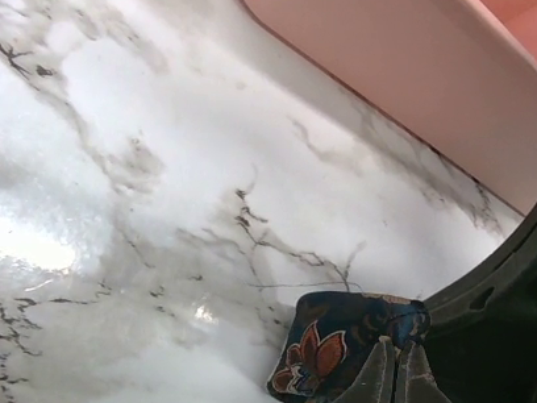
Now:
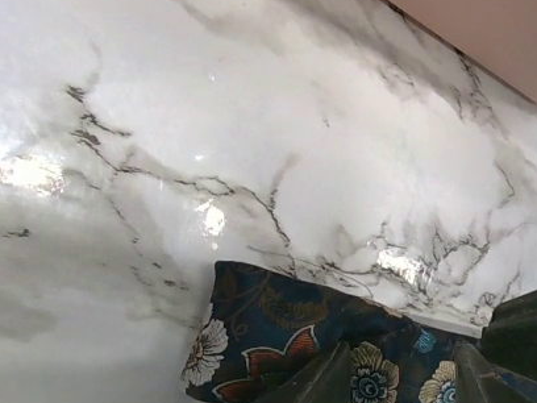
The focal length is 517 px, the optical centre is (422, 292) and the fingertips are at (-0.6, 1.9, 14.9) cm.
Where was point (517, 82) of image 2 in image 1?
[515, 202]
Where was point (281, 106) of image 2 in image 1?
[357, 209]
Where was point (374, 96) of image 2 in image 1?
[417, 207]
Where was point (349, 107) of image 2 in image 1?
[400, 213]
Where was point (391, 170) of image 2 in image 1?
[425, 258]
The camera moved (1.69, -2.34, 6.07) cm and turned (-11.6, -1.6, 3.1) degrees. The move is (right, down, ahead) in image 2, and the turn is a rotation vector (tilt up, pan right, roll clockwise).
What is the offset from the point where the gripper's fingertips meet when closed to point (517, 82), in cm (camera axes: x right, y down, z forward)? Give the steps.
Match in image 1: (515, 202)
Lens distortion: small, but the shift is too small to rely on once the turn is undone
Estimated depth ≈ 20.5 cm
Right of the camera = (x - centre x) * depth / focal length = (517 - 422) * 20.5 / 517 = 3.8 cm
Down from the camera = (y - centre y) * depth / focal length = (82 - 292) * 20.5 / 517 = -8.3 cm
Offset = (right, down, depth) - fingertips = (3.8, -8.3, 20.5) - (-0.6, 1.9, 14.9) = (4.4, -10.2, 5.6) cm
Would closing now pinch that exact spot? no
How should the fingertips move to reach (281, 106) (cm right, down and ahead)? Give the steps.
Match in image 1: (357, 209)
Lens distortion: small
With the camera's turn undone = (357, 209) rotated by (11.6, 1.6, -3.1) degrees = (361, 101)
Parallax in x = 361 - 281 = 80 px
Pixels from centre = 361 - 422 = -61 px
Depth = (focal length * move right - pixels from centre * move ahead) / parallax = (517 * 1.69 - (-61) * 6.07) / 80 = (873.73 - (-370.27)) / 80 = 1244 / 80 = 15.6 cm
Right of the camera = (x - centre x) * depth / focal length = (281 - 422) * 15.6 / 517 = -4.3 cm
Down from the camera = (y - centre y) * depth / focal length = (106 - 292) * 15.6 / 517 = -5.6 cm
Offset = (right, down, depth) - fingertips = (-4.3, -5.6, 15.6) - (-0.6, 1.9, 14.9) = (-3.7, -7.5, 0.7) cm
Would closing now pinch that exact spot? no
